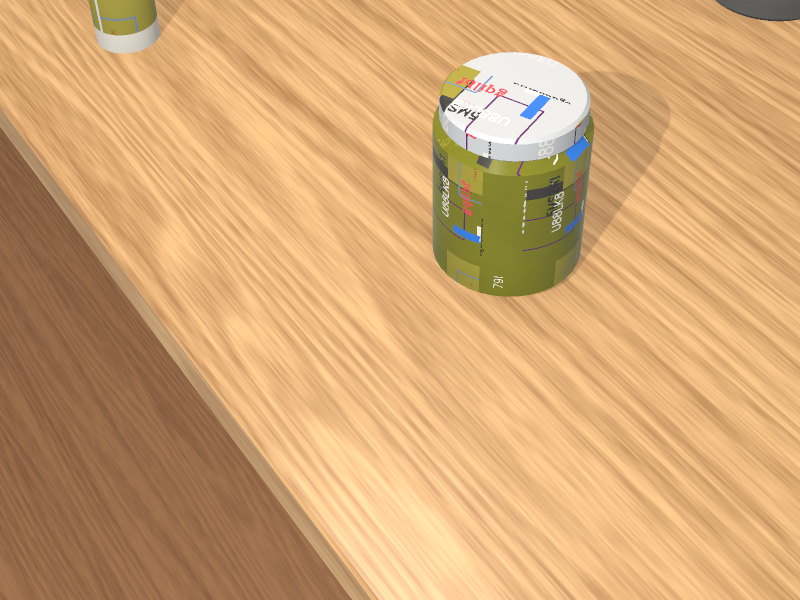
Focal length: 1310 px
Find the distance between the jar at (510,173) and the camera. Tell me briefly.

Approximately 67.8 centimeters.

Find the distance between the spot at (584,87) and the camera. Tell me briefly.

Approximately 69.7 centimeters.

Find the distance between the spot at (497,278) and the camera. Tell me briefly.

Approximately 73.2 centimeters.

Find the distance between the spot at (597,170) and the camera. Tell me briefly.

Approximately 82.7 centimeters.

